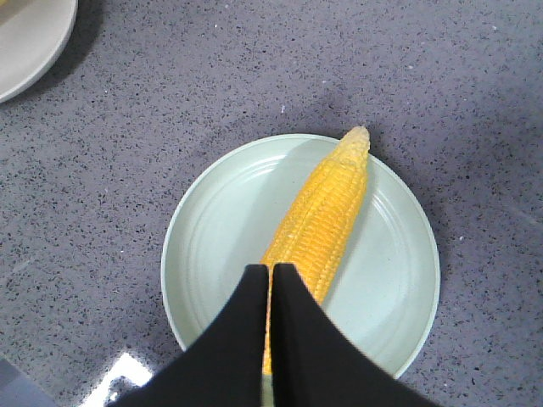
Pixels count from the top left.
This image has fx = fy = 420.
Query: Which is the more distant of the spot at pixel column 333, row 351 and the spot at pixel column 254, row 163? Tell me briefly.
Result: The spot at pixel column 254, row 163 lies farther out.
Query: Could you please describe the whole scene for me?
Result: A yellow corn cob lies on a round, pale green plate on a speckled grey surface. Part of another, paler plate with something yellowish on it shows in the top left corner. The dark gripper reaches in from the bottom edge.
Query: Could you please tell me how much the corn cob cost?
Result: I'm sorry, but I can't tell its price from a photo.
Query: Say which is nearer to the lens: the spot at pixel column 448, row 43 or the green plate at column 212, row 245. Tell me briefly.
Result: It looks like the green plate at column 212, row 245 is nearer.
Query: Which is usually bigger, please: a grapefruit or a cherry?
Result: A grapefruit is usually bigger.
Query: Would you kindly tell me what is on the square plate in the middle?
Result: The plate is actually round; it holds corn.
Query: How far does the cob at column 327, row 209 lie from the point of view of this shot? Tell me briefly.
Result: Estimated at 0.280 metres.
